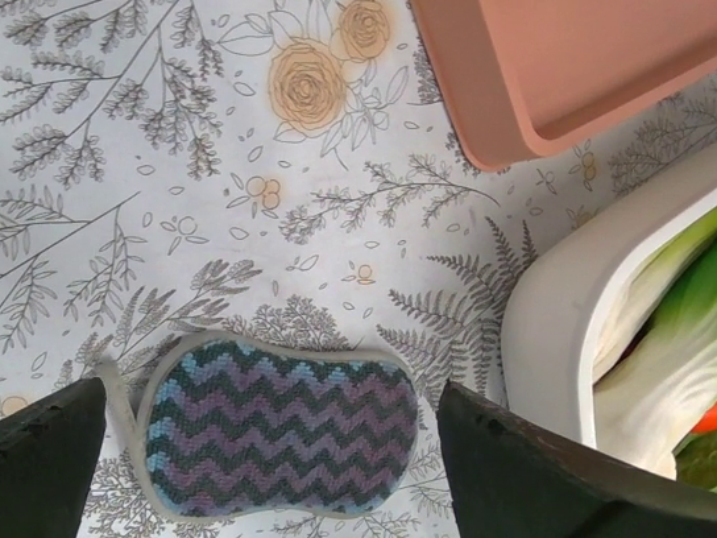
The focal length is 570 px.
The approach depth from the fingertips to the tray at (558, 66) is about 21cm.
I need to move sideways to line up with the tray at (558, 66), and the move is 15cm to the right.
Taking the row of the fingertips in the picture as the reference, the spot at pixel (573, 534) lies below it.
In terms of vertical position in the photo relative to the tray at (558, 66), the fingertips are further down.
